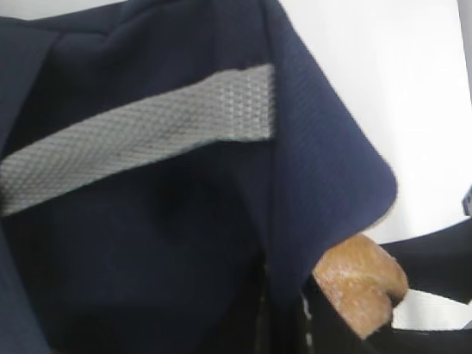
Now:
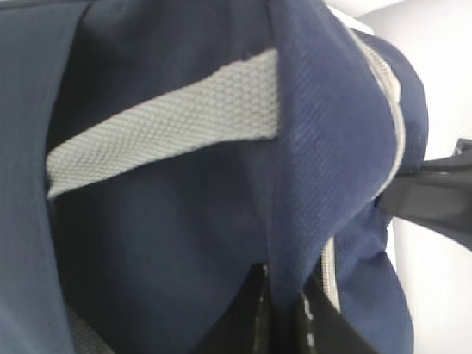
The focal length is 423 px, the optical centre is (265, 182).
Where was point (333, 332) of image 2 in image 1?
on the gripper
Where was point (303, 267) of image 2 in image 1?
moved
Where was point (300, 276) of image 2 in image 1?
on the gripper
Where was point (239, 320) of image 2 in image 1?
on the gripper
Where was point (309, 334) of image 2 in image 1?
on the gripper
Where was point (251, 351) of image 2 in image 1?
on the gripper
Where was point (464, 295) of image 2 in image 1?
out of view
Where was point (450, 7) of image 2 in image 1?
out of view
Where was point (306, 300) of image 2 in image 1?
on the gripper
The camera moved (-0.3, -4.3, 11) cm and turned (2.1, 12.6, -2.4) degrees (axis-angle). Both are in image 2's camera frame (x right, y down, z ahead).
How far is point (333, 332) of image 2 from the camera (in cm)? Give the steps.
Same point in image 1: it moves with the camera, so can't triangulate
Depth ≈ 8.2 cm
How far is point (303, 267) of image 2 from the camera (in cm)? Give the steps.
Same point in image 1: it moved, so can't triangulate
Depth ≈ 9.5 cm
